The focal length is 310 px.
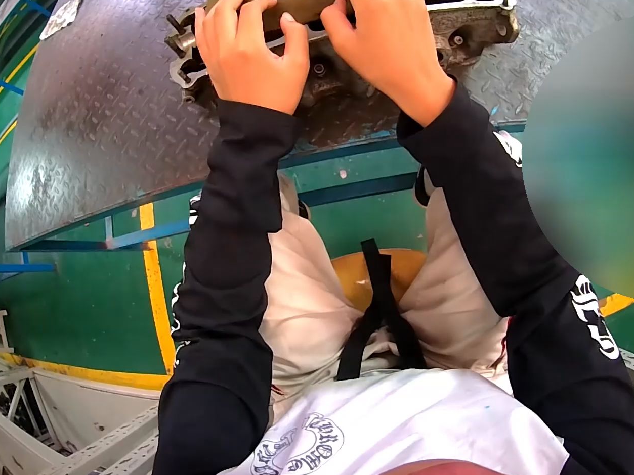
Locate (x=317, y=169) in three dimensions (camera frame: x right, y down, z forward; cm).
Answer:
(0.2, -24.1, 109.5)

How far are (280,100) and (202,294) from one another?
19.6 centimetres

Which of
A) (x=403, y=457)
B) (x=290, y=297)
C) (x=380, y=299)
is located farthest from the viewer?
(x=380, y=299)

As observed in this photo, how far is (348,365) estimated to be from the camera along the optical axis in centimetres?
40.7

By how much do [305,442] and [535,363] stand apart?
0.216 metres

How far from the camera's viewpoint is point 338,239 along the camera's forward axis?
2.819 ft

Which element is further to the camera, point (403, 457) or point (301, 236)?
point (301, 236)

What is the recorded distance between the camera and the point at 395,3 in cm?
17.5

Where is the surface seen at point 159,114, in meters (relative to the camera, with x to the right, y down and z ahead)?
(-0.258, -0.199, 0.431)

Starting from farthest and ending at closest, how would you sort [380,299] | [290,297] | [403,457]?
[380,299]
[290,297]
[403,457]

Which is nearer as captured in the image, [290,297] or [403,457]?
[403,457]

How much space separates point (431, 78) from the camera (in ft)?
0.681

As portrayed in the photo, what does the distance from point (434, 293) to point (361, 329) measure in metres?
0.125

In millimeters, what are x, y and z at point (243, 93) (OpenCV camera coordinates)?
(-60, -116, 228)

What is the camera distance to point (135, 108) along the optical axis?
0.442 m

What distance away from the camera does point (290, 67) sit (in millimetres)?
226

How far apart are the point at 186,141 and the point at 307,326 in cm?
31.7

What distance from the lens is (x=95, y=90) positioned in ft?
1.517

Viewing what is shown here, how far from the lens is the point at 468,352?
0.359m

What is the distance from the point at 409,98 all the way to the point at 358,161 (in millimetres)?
861

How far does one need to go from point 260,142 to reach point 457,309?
29.6 centimetres

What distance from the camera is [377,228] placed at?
2.920ft
